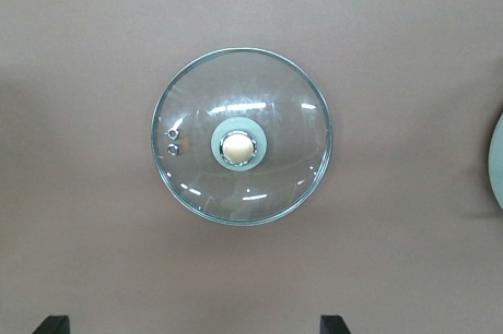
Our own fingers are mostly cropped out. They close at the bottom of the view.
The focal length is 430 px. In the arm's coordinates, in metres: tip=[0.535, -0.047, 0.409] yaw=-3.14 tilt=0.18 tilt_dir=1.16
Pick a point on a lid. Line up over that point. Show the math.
Lid: at (243, 124)
Spot straight below the gripper: (236, 139)
Error right in the image ≈ 0.008 m
Error up in the image ≈ 0.015 m
Image right, in the arm's axes = (cos(yaw), sin(yaw)) = (cos(-3.14), sin(-3.14)) = (-1.000, -0.002)
Image up, in the arm's axes = (-sin(yaw), cos(yaw)) = (0.002, -1.000)
Move = error right × image right + error up × image up = 0.008 × (-1.000, -0.002) + 0.015 × (0.002, -1.000) = (-0.008, -0.015) m
New position = tip + move = (0.535, -0.047) + (-0.008, -0.015) = (0.527, -0.062) m
Length of the move = √((-0.008)² + (-0.015)²) = 0.017 m
Lined up already (within 0.02 m)? 0.017 < 0.02, so yes
